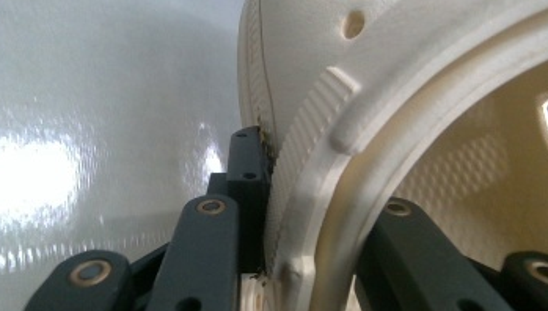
The estimated distance from the surface at (231, 104) to the surface at (162, 231) is 0.198 meters.
The z-distance from the camera to the surface at (209, 29) is 0.464 meters.
Measured point to point, the surface at (102, 91) and the surface at (160, 217) are 0.136 meters apart.
The surface at (13, 2) has a depth from the camera of 0.287 meters.
From the lens, the surface at (160, 217) is about 0.336 meters away.
Of the surface at (162, 231) and the surface at (231, 104), the one nearer the lens is the surface at (162, 231).
